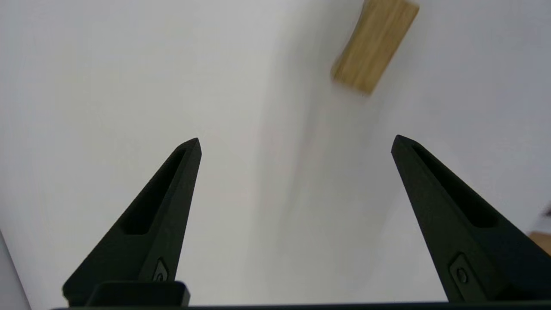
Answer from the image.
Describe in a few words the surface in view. A smooth, white tabletop
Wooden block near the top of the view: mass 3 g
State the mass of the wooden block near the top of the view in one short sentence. The wooden block near the top has a mass of 3 g.
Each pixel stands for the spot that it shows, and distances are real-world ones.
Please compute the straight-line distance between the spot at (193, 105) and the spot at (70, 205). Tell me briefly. ~20.9 cm
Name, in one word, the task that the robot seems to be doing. Grasping
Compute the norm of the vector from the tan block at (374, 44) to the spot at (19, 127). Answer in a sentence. The distance is about 34.0 cm.
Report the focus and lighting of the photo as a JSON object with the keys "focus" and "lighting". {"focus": "slightly soft", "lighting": "dim, with soft reflections"}
